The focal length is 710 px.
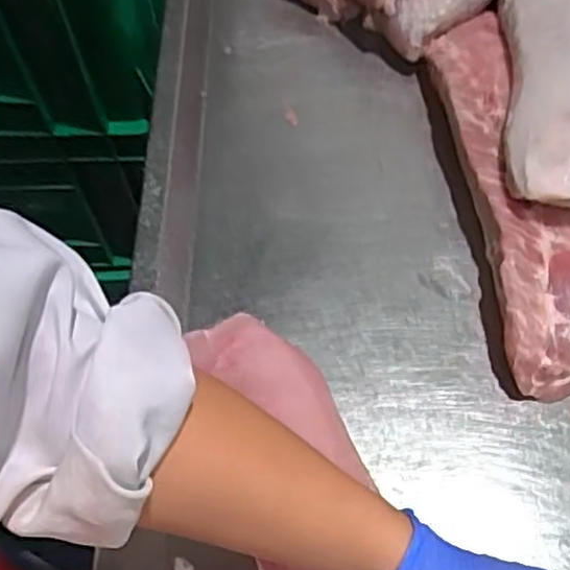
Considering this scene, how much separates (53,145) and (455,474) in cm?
67.3

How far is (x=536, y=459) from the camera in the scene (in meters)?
0.576

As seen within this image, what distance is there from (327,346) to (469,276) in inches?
6.42

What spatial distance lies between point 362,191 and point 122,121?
1.105 feet

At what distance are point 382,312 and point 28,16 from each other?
492mm

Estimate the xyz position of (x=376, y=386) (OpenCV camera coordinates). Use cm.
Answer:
(8.4, 9.4, 62.8)

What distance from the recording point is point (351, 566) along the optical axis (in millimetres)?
357

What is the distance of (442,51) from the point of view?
83.3 centimetres

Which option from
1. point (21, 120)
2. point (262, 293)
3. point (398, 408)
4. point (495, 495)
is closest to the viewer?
point (495, 495)

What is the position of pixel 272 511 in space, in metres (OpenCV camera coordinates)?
(-0.006, 0.118, 0.352)

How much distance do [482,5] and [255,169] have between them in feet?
1.030

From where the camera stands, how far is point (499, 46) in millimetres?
805

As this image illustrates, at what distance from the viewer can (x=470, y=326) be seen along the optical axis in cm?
66.7

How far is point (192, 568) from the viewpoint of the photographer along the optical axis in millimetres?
531

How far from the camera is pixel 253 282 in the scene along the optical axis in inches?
27.90

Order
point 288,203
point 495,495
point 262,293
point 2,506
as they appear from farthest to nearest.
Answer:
point 288,203, point 262,293, point 495,495, point 2,506

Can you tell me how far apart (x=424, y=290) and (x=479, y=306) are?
2.19 inches

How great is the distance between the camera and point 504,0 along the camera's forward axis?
0.834 metres

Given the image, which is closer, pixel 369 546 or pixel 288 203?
pixel 369 546

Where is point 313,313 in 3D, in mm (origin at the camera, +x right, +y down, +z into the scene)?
(29, 32, 682)

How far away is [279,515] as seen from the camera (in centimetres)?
35.2

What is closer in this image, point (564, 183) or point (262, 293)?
point (564, 183)

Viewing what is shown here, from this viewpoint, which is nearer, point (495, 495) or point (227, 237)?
point (495, 495)
